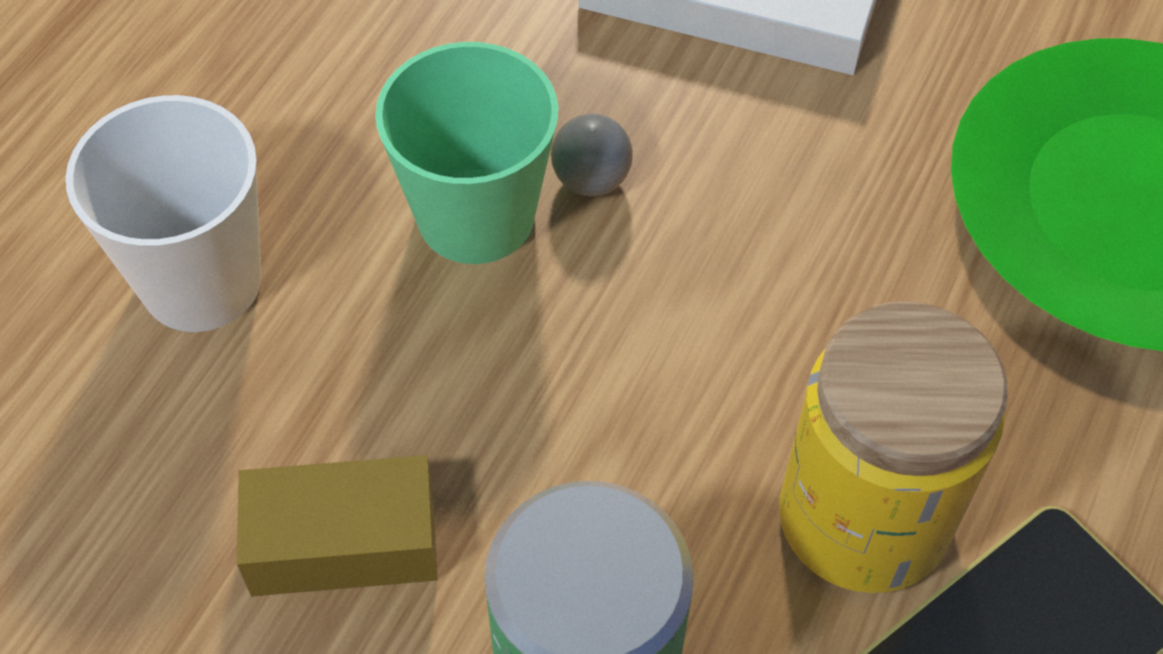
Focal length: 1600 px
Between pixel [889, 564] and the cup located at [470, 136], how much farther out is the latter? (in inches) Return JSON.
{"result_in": 5.0}
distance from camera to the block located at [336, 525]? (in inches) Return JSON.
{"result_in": 25.8}
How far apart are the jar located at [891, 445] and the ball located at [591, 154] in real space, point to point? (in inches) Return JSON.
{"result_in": 9.5}
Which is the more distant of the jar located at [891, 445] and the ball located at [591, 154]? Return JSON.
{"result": "ball"}
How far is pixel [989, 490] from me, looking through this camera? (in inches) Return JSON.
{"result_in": 27.7}
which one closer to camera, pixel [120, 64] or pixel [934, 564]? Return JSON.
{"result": "pixel [934, 564]"}
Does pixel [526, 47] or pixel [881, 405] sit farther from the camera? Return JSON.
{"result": "pixel [526, 47]"}
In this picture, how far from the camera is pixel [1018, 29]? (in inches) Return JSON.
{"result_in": 33.3}
